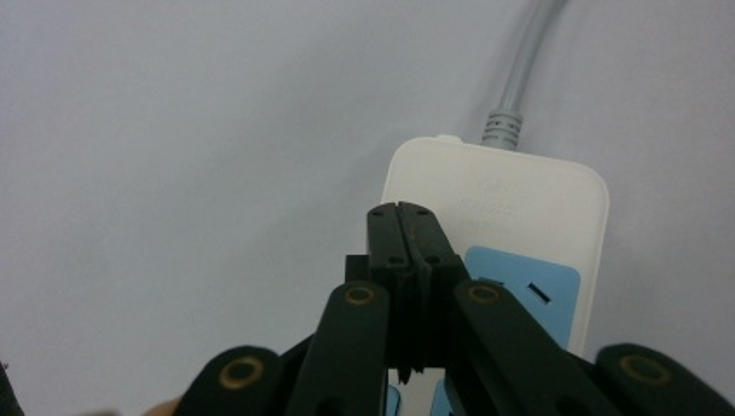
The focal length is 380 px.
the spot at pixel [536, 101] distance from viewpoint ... 15.6 centimetres
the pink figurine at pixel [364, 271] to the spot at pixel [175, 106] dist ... not in view
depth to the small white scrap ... can't see any small white scrap
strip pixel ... [520, 196]
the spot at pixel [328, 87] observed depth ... 17.6 centimetres
